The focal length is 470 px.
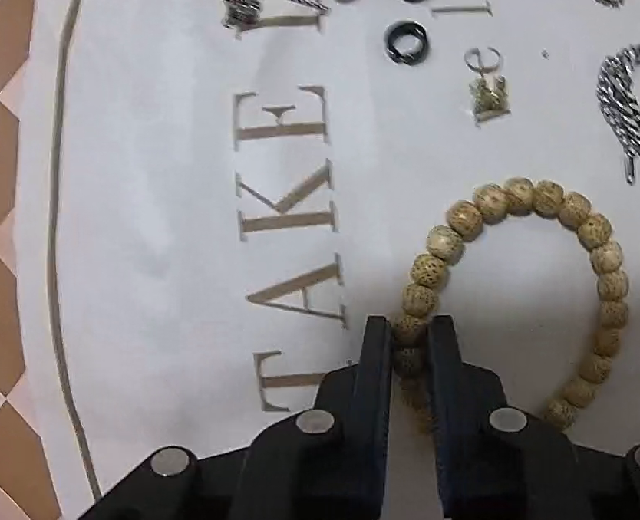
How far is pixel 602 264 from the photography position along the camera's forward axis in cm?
11.9

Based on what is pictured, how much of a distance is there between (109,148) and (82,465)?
0.370 feet

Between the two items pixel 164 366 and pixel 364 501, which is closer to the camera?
pixel 364 501

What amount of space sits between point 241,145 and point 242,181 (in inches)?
0.43

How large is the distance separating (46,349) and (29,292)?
0.02 m

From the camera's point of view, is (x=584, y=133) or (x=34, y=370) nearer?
(x=584, y=133)

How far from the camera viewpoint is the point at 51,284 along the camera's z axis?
148 millimetres

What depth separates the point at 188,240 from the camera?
140 mm

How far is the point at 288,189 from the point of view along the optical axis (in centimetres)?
13.5

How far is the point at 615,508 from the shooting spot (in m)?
0.06

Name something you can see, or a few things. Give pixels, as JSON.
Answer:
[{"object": "beaded bracelet", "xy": [586, 223]}]

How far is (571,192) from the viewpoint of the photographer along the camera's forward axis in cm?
12.1

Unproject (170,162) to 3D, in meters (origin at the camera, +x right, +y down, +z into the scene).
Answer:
(-0.048, -0.029, 0.141)

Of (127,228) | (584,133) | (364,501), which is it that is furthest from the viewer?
(127,228)

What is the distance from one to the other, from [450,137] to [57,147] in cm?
13.6

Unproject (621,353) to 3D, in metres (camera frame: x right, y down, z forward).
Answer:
(0.089, 0.031, 0.120)

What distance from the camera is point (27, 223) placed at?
150mm

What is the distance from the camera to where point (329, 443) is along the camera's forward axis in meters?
0.08
